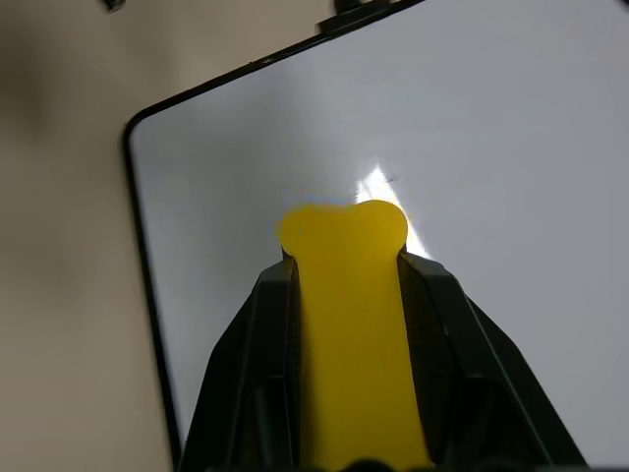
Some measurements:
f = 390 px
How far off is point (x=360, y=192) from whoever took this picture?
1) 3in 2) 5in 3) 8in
2)
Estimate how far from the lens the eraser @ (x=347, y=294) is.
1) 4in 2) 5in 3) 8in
1)
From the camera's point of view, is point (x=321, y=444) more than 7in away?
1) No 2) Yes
1)
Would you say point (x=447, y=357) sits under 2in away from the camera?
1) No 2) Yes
1)
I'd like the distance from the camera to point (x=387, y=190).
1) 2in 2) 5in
2)
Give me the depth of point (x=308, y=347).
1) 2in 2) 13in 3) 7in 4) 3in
4)
